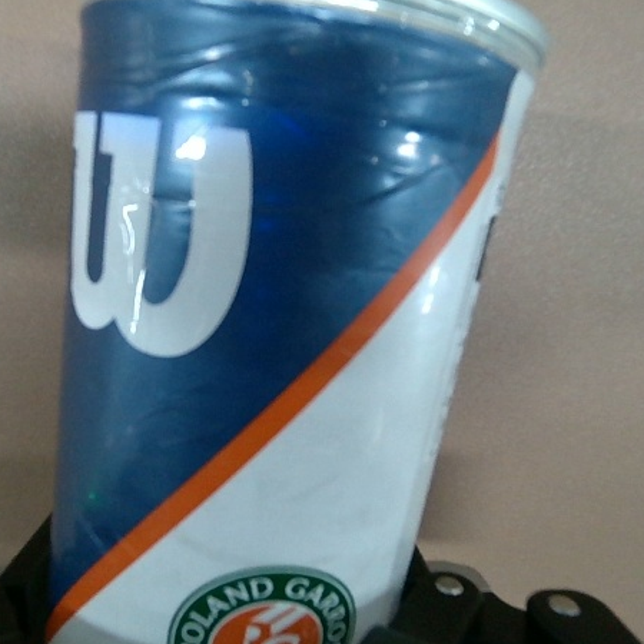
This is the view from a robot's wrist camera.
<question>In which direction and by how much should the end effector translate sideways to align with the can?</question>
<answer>1.4 centimeters to the right or so.</answer>
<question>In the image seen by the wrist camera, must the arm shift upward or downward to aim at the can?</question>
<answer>I'd say up.</answer>
